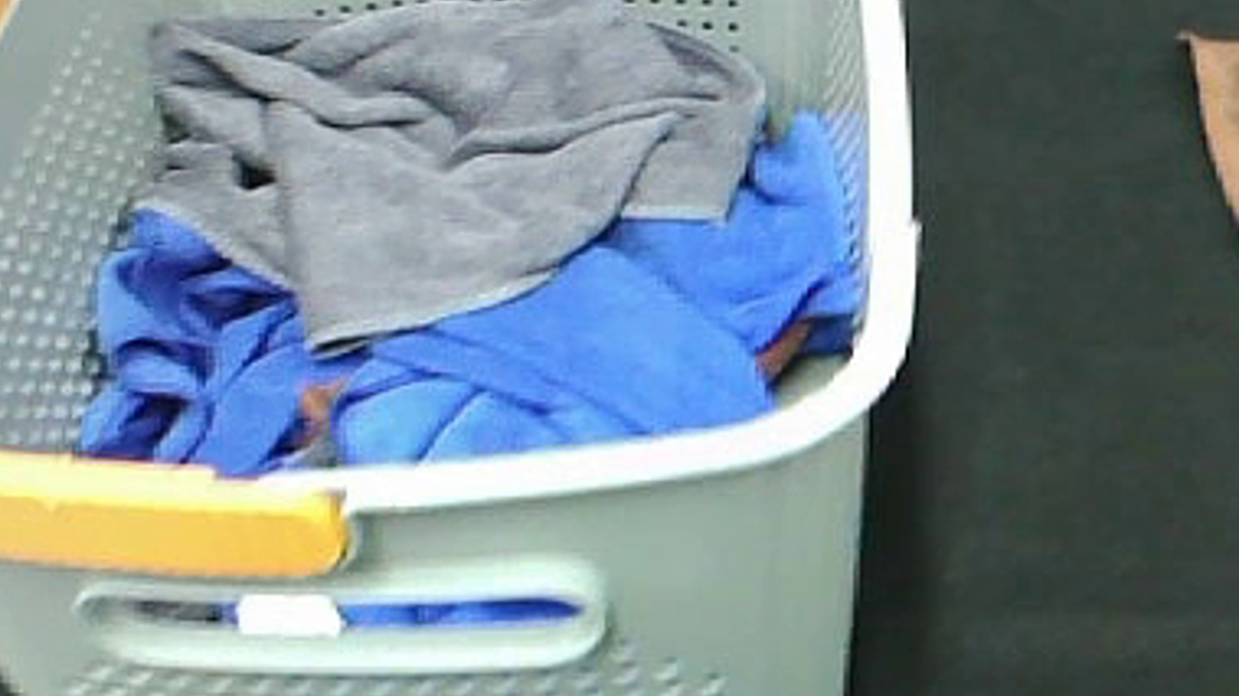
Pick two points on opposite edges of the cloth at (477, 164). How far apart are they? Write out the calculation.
Real size: about 22.1 cm
Edge pixels: (151, 195), (753, 138)
Size in pixels = sqrt((753 - 151)^2 + (195 - 138)^2) = 605 px
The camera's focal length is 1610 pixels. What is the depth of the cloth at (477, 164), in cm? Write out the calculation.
Depth = focal length * real size / size in pixels = 1610 * 22.1 / 605 = 58.8 cm
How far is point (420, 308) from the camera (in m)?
0.557
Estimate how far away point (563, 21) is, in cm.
63.8
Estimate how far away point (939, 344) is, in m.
0.618
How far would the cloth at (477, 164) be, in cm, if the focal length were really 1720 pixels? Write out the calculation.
Depth = focal length * real size / size in pixels = 1720 * 22.1 / 605 = 62.8 cm
